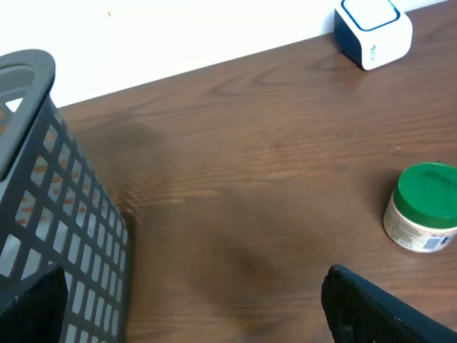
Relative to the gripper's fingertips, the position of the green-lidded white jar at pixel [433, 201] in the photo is higher.
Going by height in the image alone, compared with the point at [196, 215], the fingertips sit lower.
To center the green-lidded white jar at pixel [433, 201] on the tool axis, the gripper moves 233 millimetres right and 83 millimetres down.
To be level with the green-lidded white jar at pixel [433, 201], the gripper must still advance 182 millimetres.
